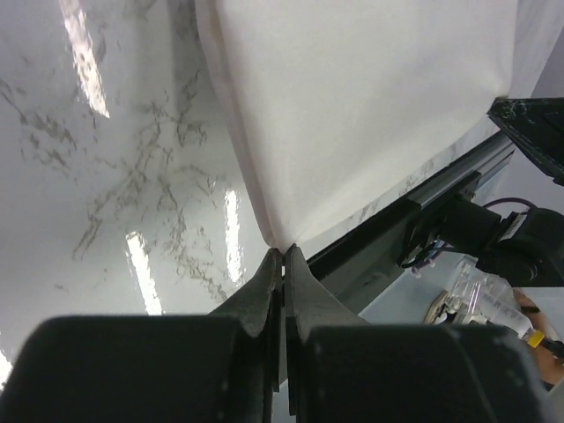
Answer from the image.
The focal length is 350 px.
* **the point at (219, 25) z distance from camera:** 11.9 centimetres
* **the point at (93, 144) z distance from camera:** 11.9 centimetres
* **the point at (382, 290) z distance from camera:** 43.6 centimetres
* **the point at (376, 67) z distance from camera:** 17.3 centimetres
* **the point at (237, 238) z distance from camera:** 19.7 centimetres
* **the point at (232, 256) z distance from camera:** 20.2 centimetres
